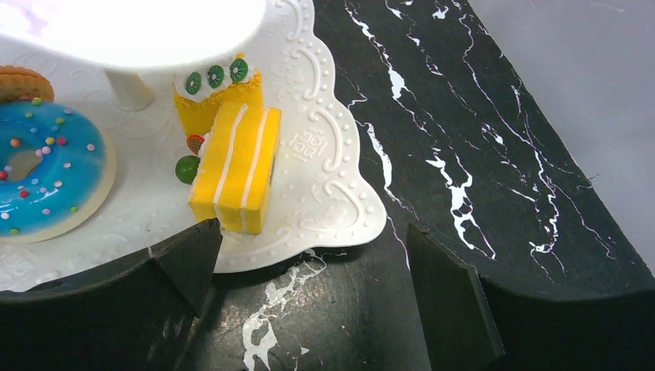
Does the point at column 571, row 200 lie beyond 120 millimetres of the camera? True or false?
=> True.
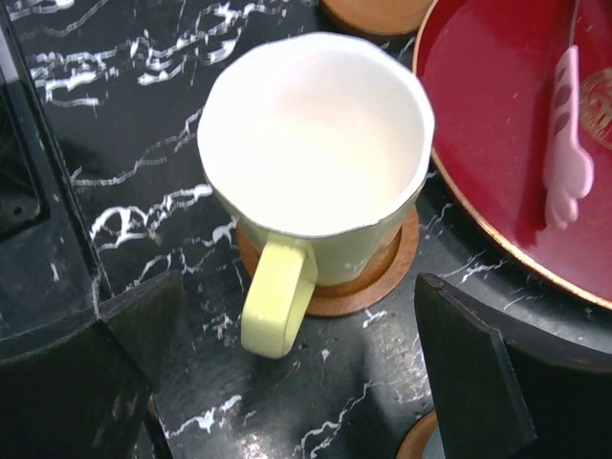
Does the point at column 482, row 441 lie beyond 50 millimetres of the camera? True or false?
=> True.
